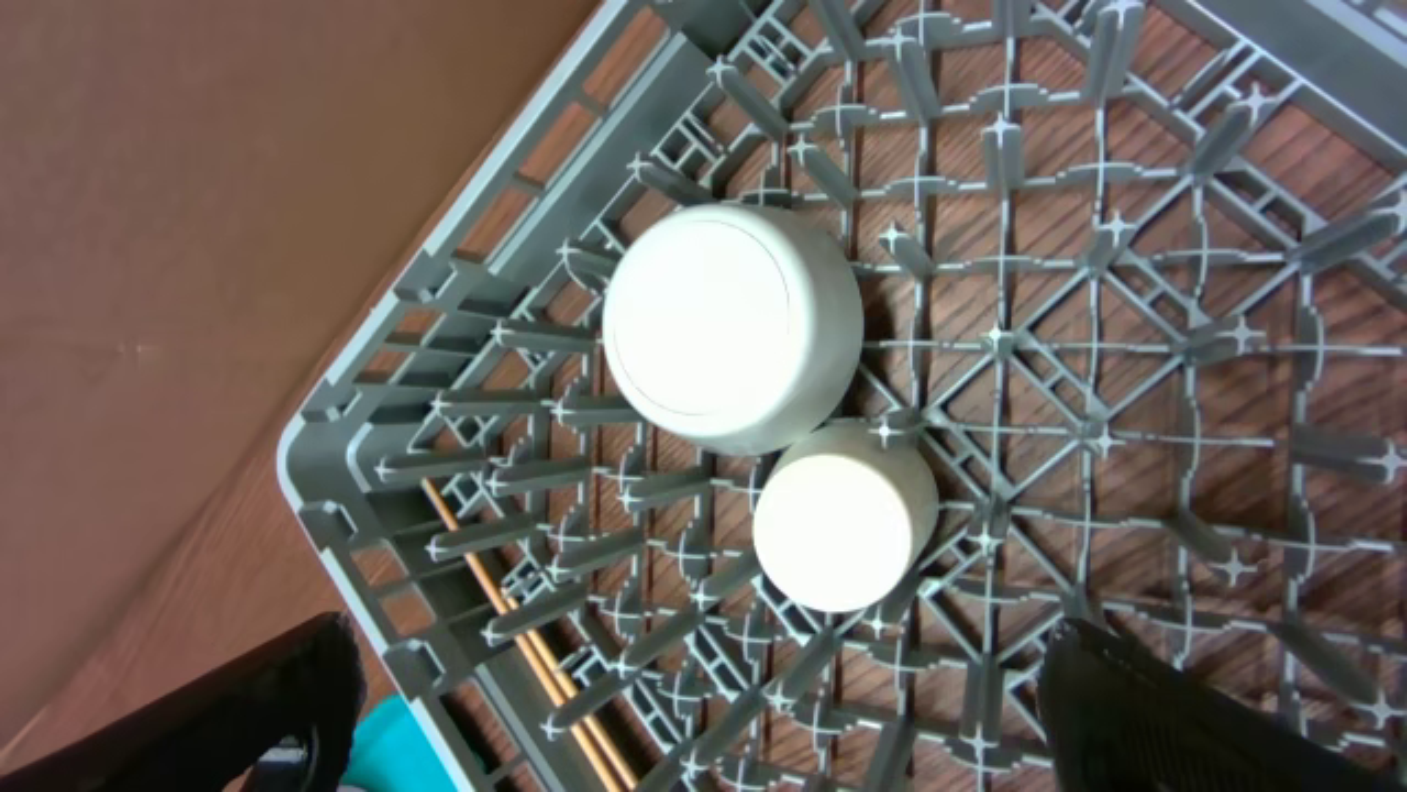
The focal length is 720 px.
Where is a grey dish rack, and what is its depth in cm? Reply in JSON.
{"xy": [407, 416], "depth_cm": 45.4}
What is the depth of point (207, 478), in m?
0.56
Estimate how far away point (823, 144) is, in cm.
36.4
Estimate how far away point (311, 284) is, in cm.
47.1
